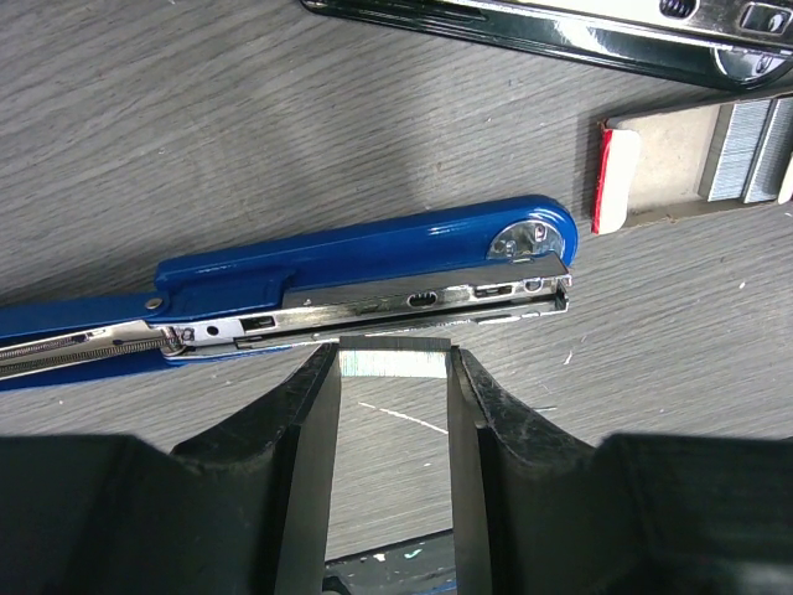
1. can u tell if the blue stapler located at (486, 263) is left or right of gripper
right
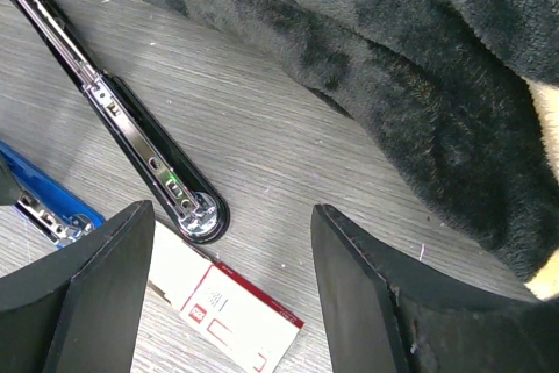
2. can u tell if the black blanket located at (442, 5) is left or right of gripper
right
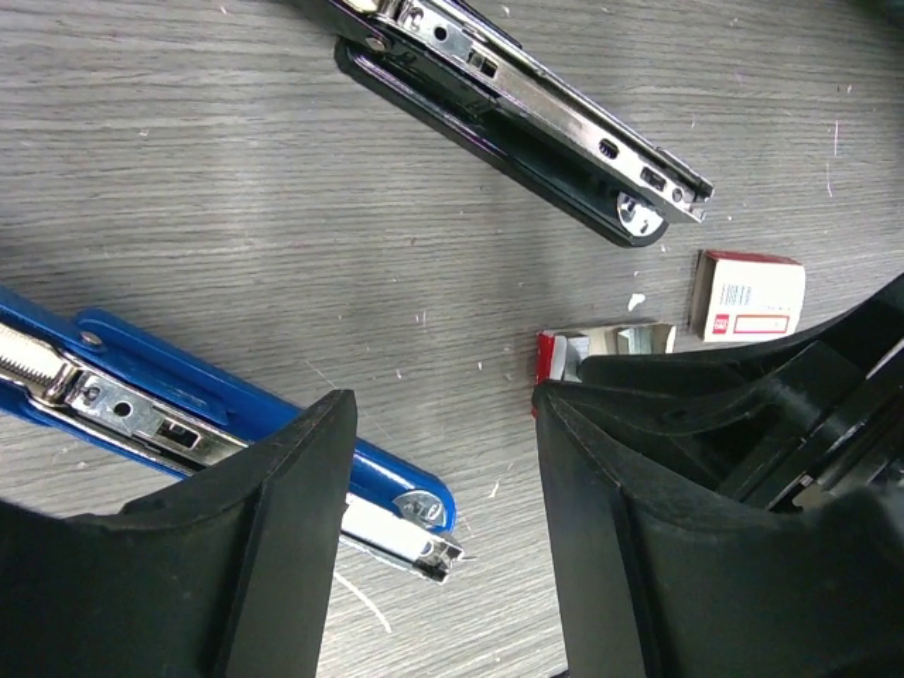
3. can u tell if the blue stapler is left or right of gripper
left
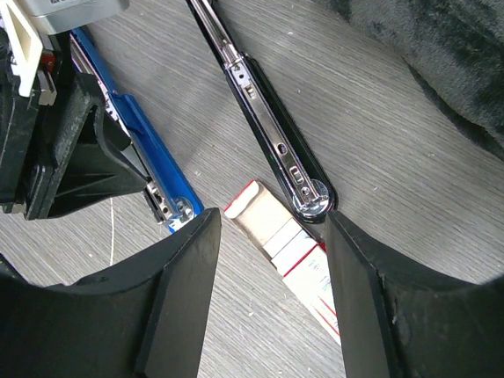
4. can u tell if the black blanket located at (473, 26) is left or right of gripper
right
